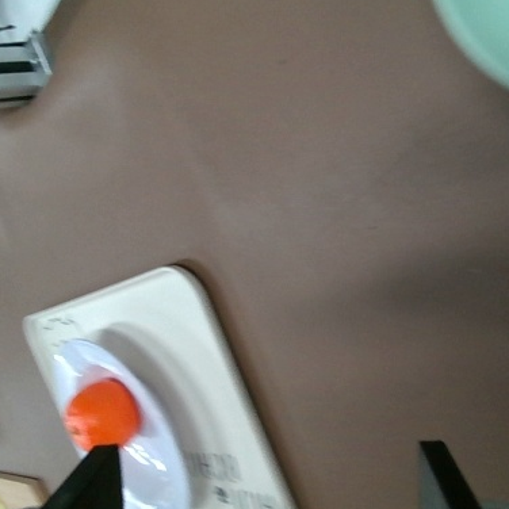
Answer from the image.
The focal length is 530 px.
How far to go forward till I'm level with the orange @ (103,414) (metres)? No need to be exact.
0.33 m
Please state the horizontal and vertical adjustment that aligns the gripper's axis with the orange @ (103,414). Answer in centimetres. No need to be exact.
Left 18 cm, then down 13 cm
